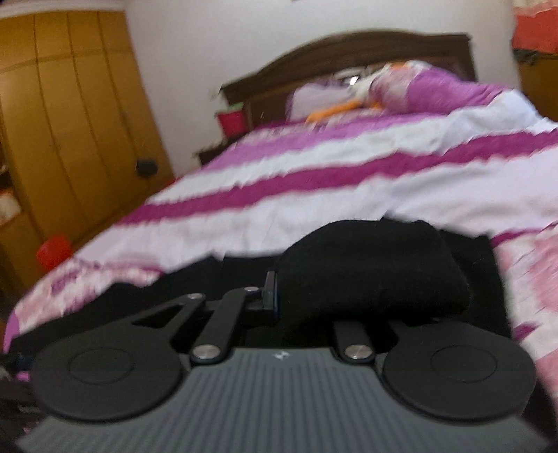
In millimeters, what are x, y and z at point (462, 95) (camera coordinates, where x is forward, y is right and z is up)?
(670, 623, 418)

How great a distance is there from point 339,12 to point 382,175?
1910 mm

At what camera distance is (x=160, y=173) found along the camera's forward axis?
250.5 centimetres

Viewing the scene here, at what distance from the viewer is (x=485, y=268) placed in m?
0.185

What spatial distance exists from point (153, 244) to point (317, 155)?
1.598 ft

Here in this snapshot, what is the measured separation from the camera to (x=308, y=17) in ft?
5.348

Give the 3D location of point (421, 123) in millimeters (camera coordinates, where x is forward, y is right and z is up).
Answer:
(597, 372, 250)

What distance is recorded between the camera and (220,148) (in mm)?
1971

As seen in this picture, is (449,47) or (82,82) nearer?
(449,47)

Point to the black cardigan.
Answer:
(366, 275)

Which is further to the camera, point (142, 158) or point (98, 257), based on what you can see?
point (142, 158)

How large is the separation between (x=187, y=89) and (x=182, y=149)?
25.72 inches

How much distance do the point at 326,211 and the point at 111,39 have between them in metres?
2.998

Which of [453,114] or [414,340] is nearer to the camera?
[414,340]

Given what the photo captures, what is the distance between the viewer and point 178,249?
17.54 inches

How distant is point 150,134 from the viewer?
7.881 feet

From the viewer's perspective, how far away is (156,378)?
0.043 metres

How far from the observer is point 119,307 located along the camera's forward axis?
30.9cm
